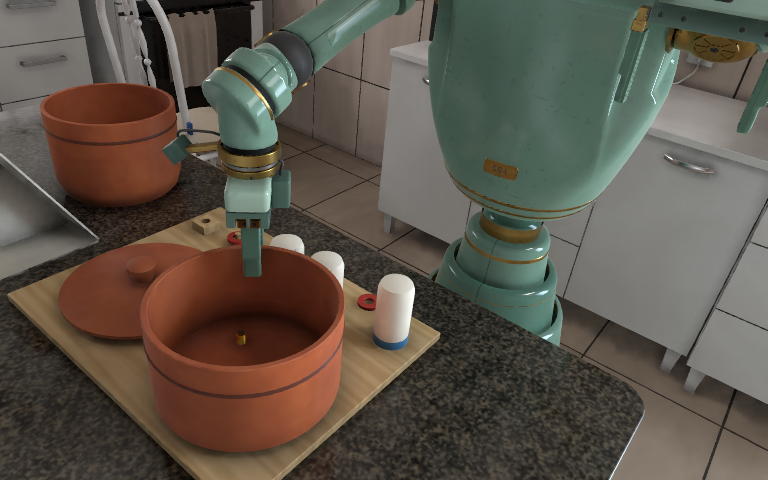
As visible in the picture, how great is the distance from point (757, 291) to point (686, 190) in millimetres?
330

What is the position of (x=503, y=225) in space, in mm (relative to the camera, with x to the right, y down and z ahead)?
(234, -28, 1129)

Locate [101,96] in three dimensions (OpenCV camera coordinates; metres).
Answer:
(-0.537, -0.273, 1.096)

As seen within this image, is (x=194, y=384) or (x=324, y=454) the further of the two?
(x=324, y=454)

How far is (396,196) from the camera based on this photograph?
91.70 inches

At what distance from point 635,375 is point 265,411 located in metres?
1.634

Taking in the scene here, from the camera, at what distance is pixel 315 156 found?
307.0 cm

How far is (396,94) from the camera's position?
213.7 cm

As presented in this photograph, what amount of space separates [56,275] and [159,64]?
78.17 inches

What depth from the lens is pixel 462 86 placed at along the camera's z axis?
96.8 cm

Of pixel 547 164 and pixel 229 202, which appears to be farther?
pixel 547 164

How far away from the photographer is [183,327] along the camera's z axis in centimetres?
71.3

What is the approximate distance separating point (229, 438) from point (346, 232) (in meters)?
1.886

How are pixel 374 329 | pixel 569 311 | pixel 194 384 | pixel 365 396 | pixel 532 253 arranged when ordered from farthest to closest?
pixel 569 311
pixel 532 253
pixel 374 329
pixel 365 396
pixel 194 384

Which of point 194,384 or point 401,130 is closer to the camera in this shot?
point 194,384

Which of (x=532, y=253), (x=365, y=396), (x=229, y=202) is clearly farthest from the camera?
(x=532, y=253)

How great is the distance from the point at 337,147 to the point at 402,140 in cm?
103.5

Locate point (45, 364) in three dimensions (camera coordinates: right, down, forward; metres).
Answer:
(-0.414, 0.152, 0.706)

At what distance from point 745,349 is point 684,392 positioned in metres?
0.266

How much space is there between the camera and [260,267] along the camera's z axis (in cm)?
70.0

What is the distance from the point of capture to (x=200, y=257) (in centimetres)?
68.9

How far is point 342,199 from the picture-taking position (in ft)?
8.858

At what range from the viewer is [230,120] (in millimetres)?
598
